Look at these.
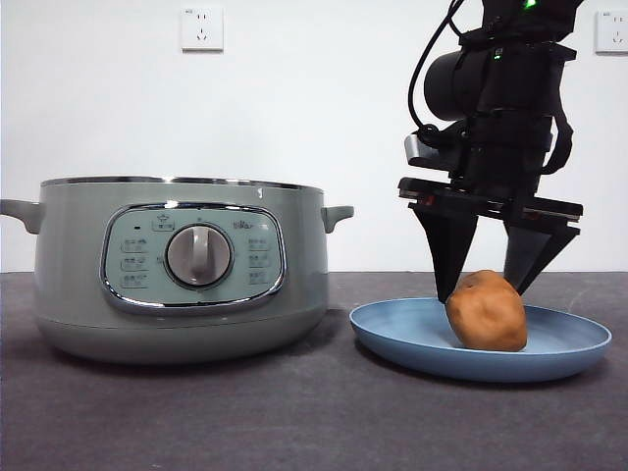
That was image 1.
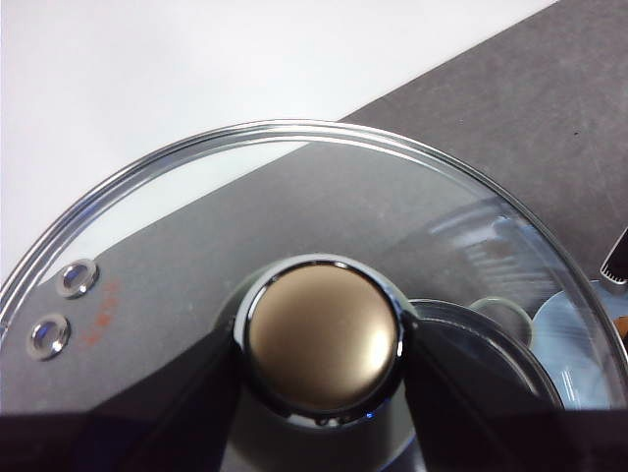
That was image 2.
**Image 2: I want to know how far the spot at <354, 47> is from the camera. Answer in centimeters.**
Roughly 74.7 centimetres.

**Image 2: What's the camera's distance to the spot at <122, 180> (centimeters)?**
Roughly 19.5 centimetres.

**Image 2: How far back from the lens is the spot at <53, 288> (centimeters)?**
Roughly 19.4 centimetres.

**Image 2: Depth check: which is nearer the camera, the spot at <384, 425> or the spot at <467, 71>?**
The spot at <384, 425>.

